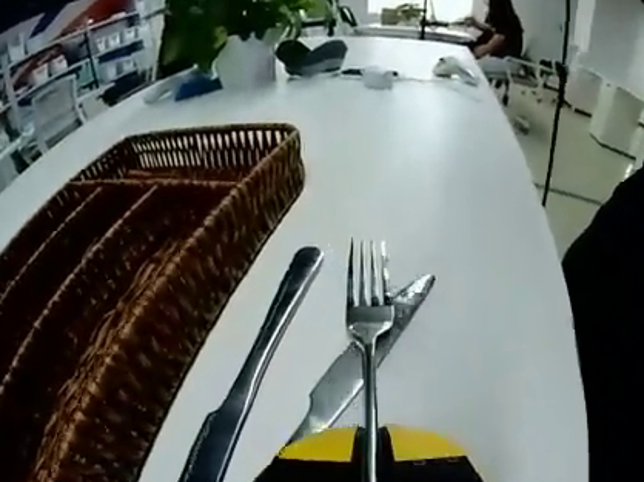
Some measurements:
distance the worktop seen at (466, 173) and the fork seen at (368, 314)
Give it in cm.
21.3 cm
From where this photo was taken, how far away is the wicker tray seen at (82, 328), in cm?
16.6 cm
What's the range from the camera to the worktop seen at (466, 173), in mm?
295 mm
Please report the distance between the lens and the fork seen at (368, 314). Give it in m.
0.155 m
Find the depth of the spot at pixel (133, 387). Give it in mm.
118 mm
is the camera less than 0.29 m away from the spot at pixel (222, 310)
yes
